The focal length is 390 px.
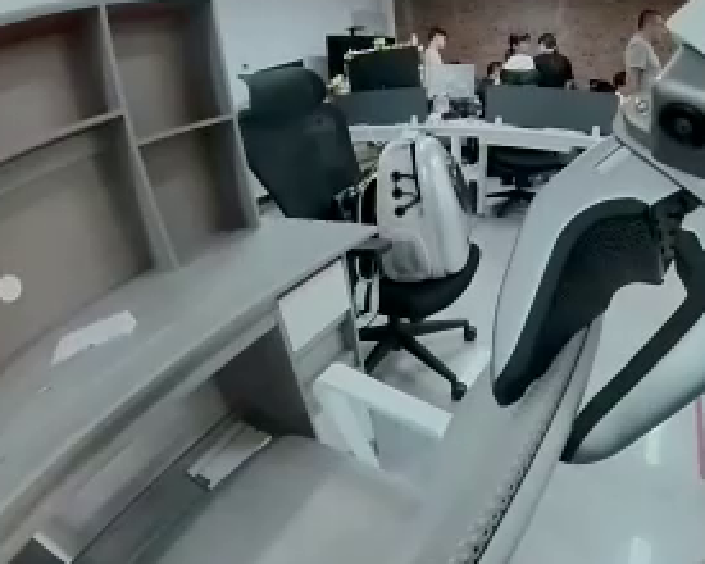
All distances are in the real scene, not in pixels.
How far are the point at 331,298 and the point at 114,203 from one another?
52.9 centimetres

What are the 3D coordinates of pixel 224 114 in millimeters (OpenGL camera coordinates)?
(-304, 400, -929)

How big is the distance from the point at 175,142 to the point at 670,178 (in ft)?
3.387

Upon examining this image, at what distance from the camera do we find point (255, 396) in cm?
94.3

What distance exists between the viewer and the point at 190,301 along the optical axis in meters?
0.698

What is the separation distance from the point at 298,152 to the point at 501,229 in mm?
2002

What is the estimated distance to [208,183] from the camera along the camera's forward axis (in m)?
1.029

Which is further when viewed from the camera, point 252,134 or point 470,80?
point 470,80

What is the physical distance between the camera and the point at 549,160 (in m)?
2.803

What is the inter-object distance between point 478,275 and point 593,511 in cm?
156.7

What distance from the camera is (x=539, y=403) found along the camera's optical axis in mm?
121

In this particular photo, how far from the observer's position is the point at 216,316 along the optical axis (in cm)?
62.6

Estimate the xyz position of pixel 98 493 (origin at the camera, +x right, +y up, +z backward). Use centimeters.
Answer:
(-65.0, -46.9, -79.9)

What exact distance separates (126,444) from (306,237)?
0.558m

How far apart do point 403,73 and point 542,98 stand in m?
1.034

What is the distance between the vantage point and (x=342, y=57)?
4.539 metres

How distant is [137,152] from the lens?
0.757m

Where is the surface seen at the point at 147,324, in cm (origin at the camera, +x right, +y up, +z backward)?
(-35.4, -5.9, -65.2)

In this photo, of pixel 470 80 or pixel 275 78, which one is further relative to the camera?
pixel 470 80

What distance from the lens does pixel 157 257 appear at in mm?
886

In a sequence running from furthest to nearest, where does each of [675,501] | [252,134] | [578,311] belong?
[252,134] > [675,501] > [578,311]

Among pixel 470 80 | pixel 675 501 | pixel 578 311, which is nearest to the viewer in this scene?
pixel 578 311

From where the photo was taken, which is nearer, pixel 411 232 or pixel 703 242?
pixel 703 242
